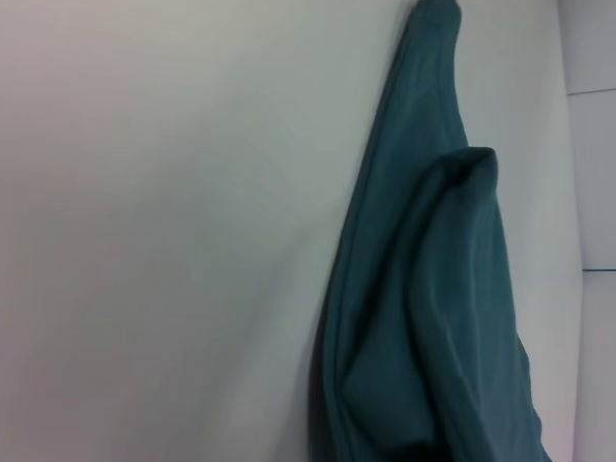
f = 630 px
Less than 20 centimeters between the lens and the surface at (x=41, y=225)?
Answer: Yes.
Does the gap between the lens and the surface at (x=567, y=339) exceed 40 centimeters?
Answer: Yes.
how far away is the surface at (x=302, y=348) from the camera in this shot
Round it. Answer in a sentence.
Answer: I'd estimate 18 centimeters.
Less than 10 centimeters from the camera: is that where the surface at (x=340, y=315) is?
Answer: No.
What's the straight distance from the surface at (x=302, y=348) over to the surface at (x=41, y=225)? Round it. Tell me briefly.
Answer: About 9 centimeters, straight-line.
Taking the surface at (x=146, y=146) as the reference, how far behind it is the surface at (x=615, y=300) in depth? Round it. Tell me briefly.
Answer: 96 centimeters.
